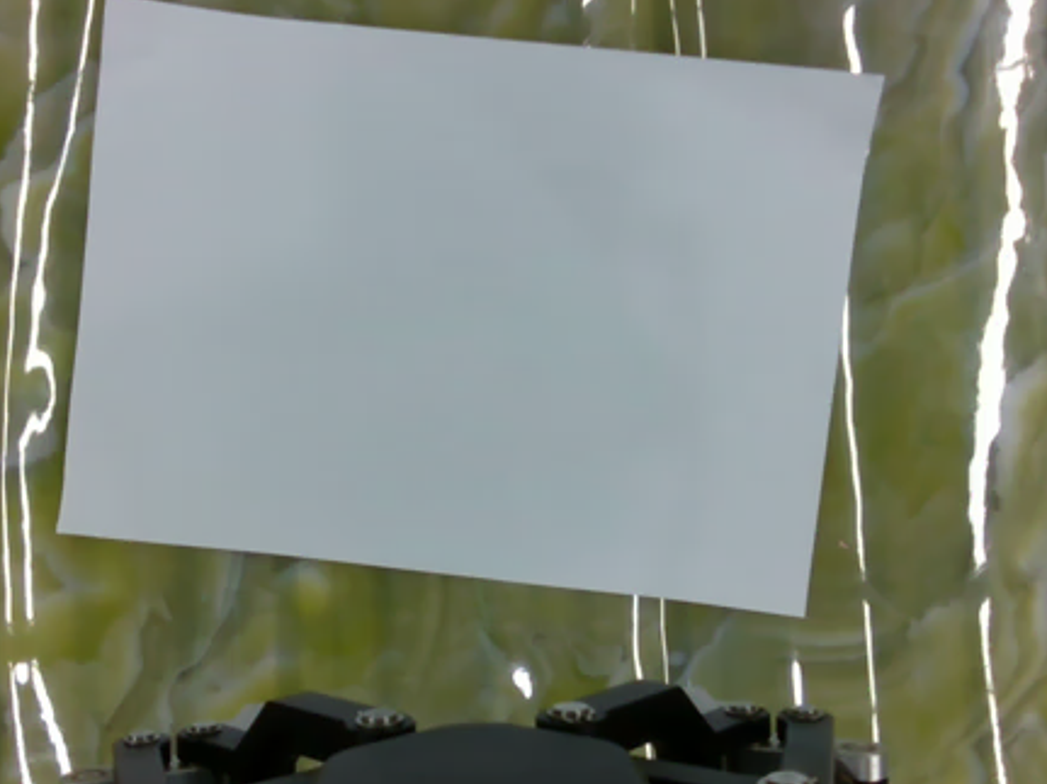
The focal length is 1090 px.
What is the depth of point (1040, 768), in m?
0.45
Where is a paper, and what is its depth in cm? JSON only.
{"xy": [470, 253], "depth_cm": 43.8}
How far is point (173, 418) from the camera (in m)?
0.44
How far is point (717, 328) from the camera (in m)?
0.44
